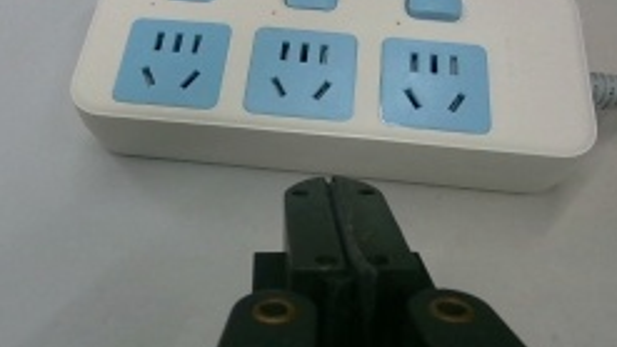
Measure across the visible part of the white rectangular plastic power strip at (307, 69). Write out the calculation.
True span ~ 16.7 cm
Opposite edges: (83, 52), (591, 92)
Span in the image = sqrt((591 - 83)**2 + (92 - 52)**2) = 510 px
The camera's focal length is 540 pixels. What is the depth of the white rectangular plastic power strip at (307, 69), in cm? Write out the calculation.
Distance from the camera = focal length * true span / span in the image = 540 * 16.7 / 510 = 17.7 cm
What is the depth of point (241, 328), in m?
0.069
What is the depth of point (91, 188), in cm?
19.1
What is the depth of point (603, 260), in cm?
17.8
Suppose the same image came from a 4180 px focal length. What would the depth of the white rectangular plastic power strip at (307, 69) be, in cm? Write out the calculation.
Distance from the camera = focal length * true span / span in the image = 4180 * 16.7 / 510 = 136.9 cm
